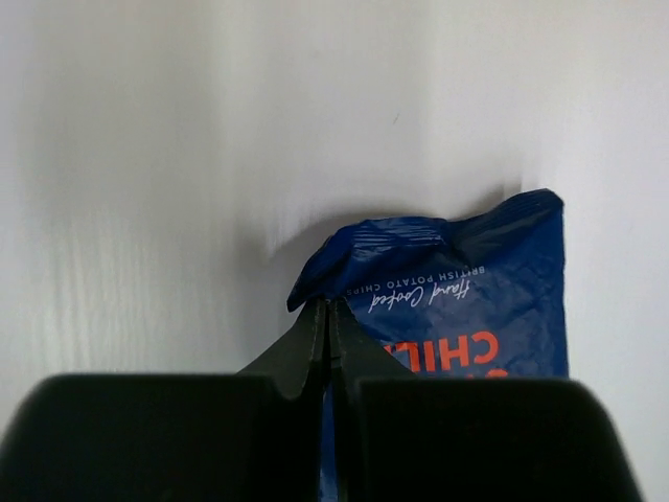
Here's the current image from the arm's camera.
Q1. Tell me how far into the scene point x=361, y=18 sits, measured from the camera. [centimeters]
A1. Estimated at 16.4 centimeters.

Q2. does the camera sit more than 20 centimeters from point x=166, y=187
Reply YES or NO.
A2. NO

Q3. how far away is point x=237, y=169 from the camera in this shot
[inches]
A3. Somewhere near 6.1 inches.

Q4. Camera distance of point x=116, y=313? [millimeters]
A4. Somewhere near 147 millimeters.

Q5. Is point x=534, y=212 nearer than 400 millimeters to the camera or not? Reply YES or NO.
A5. YES

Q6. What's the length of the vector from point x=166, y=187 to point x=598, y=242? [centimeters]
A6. Straight line: 21.0 centimeters.

